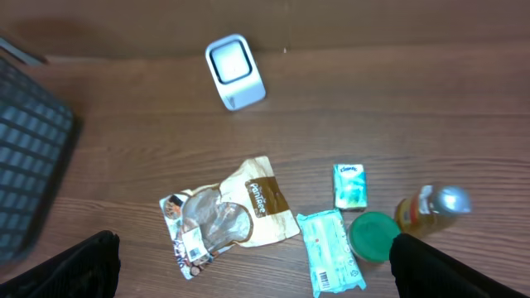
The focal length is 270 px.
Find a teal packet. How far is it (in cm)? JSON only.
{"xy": [349, 173], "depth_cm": 45.6}
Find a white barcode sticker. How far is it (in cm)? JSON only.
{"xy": [192, 237], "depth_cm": 46.9}
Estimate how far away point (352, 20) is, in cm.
51.7
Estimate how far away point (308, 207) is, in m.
0.474
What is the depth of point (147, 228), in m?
0.522
